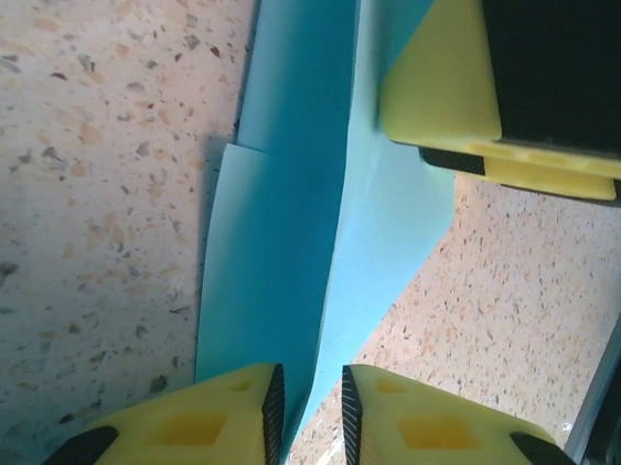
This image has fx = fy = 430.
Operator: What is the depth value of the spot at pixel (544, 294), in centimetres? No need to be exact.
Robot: 22 centimetres
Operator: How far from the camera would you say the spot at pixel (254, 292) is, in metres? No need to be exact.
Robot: 0.10 metres
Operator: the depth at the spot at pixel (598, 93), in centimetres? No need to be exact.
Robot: 7 centimetres
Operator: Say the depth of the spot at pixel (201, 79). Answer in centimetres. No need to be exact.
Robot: 9 centimetres
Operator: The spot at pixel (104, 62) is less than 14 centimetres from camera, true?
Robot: Yes
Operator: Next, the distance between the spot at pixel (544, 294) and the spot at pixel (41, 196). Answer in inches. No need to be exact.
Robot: 9 inches
